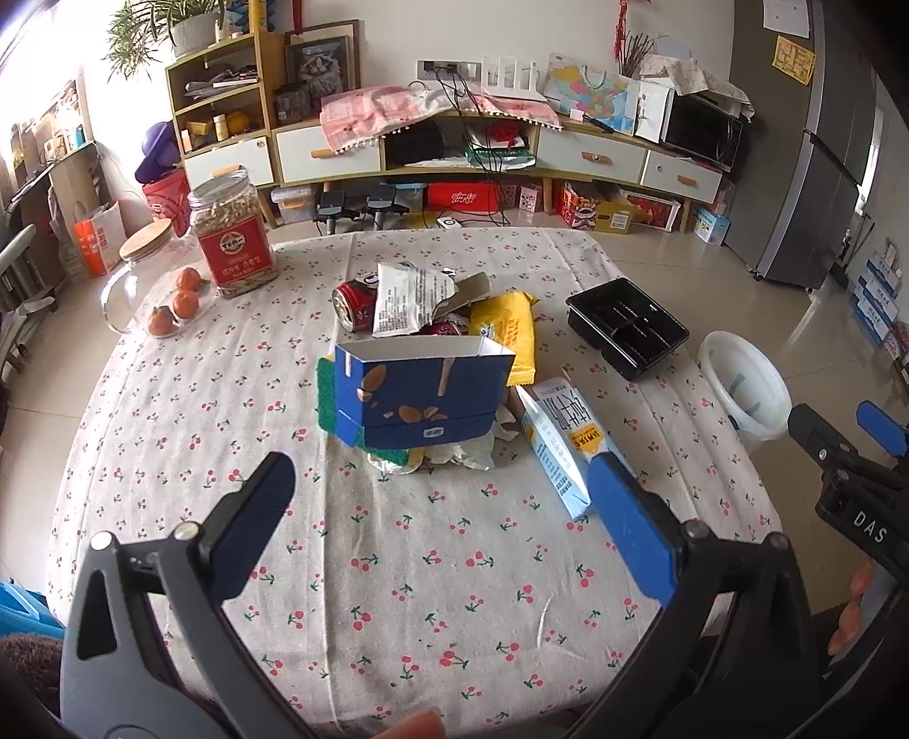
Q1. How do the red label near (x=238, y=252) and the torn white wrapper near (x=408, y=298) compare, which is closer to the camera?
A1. Closer: the torn white wrapper

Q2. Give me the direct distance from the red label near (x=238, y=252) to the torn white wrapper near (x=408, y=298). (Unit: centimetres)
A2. Just about 24.4 centimetres.

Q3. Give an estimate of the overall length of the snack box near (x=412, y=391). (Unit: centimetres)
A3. That's around 10.4 centimetres.

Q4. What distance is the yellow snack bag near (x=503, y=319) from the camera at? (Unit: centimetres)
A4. Maybe 33.3 centimetres.

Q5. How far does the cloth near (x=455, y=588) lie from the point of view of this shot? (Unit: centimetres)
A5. 19.8 centimetres from the camera.

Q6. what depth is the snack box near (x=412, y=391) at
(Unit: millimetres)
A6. I'd say 195 millimetres.

